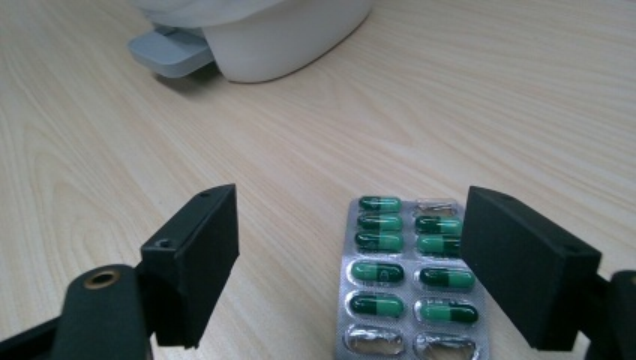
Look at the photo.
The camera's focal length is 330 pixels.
The pill strip at 410,281 appears at a camera distance of 5.3 inches.
Seen from the camera, point 327,312 lies at a depth of 5.5 inches.
From the lens, point 153,83 is about 10.4 inches away.
Checking point 561,324 against point 405,162, the farther from the camera turns out to be point 405,162.
